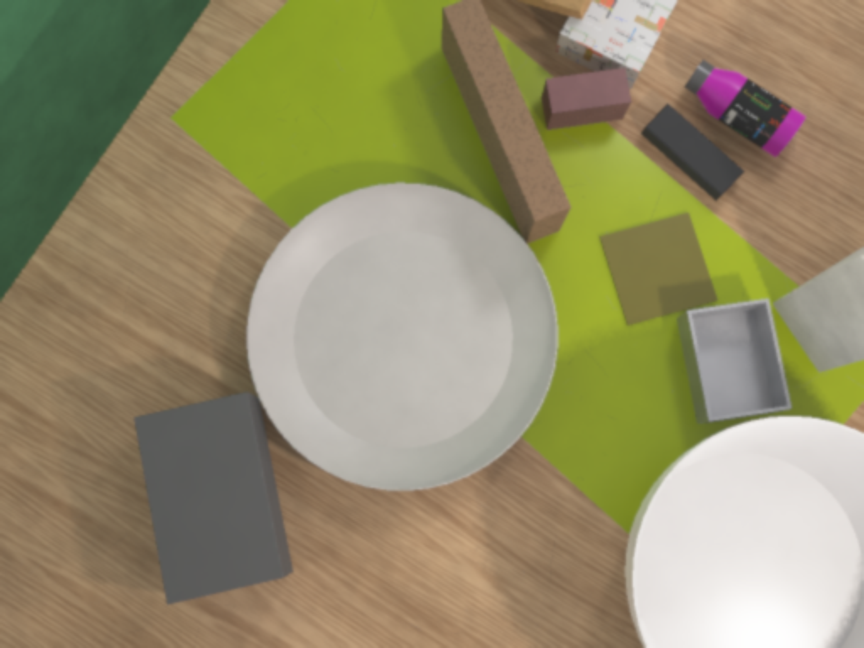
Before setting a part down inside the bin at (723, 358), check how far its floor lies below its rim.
1.4 in
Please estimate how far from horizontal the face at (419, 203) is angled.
37°
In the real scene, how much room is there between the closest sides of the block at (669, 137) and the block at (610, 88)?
0.8 in
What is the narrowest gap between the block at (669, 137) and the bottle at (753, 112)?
0.8 in
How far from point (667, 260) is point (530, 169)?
6.5 in
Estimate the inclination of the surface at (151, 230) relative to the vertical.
90°
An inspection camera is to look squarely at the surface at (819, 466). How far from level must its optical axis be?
14°
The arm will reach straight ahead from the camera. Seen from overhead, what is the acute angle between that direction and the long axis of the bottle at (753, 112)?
55°
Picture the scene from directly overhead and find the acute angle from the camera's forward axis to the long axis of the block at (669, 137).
46°
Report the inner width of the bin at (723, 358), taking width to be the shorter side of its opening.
2.6 in
